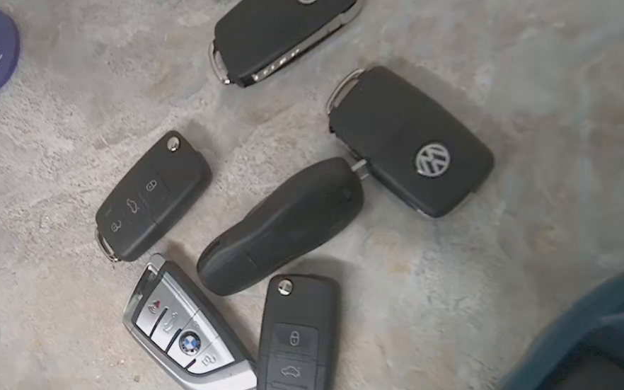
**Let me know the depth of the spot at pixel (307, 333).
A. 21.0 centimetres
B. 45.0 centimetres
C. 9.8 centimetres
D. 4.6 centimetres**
A

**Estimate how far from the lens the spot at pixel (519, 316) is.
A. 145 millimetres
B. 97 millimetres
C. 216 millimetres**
C

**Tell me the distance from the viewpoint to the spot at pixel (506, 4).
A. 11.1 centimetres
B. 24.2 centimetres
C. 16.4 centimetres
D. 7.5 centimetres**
B

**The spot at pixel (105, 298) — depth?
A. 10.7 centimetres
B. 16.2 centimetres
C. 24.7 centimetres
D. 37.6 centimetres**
C

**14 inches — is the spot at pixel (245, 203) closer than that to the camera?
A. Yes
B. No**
A

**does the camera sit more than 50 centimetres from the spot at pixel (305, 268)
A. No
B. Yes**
A

